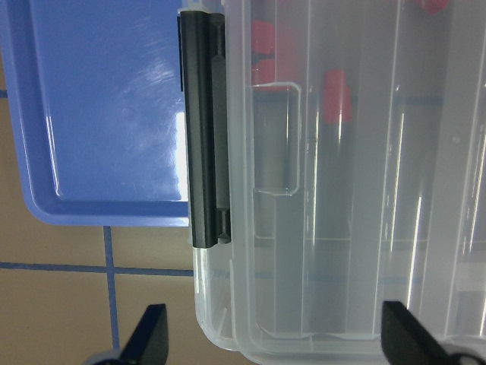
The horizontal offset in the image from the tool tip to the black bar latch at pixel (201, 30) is 4.3 centimeters to the left.
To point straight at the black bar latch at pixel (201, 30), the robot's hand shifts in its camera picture up.
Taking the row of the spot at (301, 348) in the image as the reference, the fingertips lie above it.
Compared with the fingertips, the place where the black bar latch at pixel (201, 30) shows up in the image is higher.
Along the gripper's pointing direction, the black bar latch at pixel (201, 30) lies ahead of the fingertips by 10.0 centimeters.
